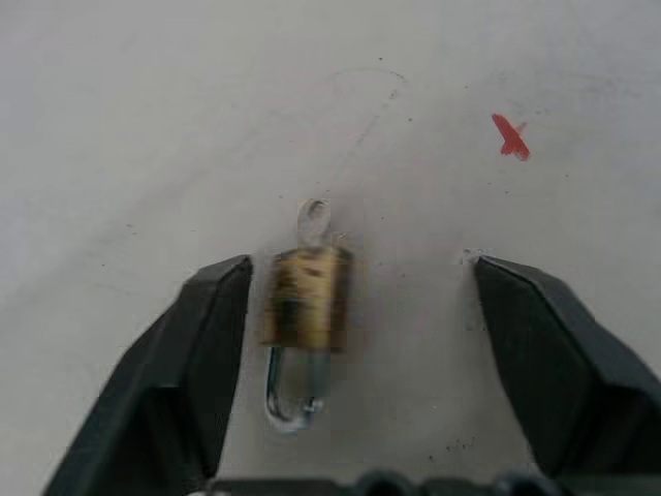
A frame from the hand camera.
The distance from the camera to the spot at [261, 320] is 9.8 centimetres.
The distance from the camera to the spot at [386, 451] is 8.6 centimetres.
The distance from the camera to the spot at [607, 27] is 12.0 centimetres.
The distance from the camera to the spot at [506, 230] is 10.2 centimetres.
